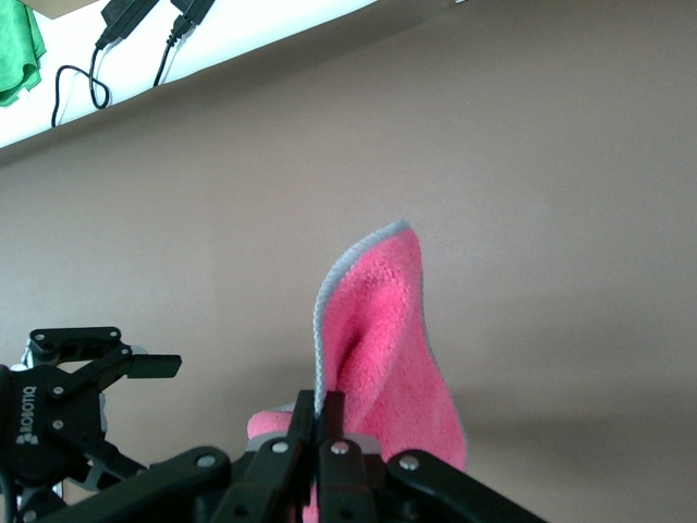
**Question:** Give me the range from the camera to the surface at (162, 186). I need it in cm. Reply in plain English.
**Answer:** The range from the camera to the surface at (162, 186) is 66.5 centimetres.

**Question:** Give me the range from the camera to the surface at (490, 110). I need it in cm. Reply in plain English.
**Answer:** The range from the camera to the surface at (490, 110) is 48.0 centimetres.

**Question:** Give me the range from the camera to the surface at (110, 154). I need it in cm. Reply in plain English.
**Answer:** The range from the camera to the surface at (110, 154) is 71.6 centimetres.

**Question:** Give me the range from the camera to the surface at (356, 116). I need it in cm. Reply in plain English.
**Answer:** The range from the camera to the surface at (356, 116) is 54.3 centimetres.

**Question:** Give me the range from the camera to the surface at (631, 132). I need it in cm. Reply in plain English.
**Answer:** The range from the camera to the surface at (631, 132) is 42.5 centimetres.

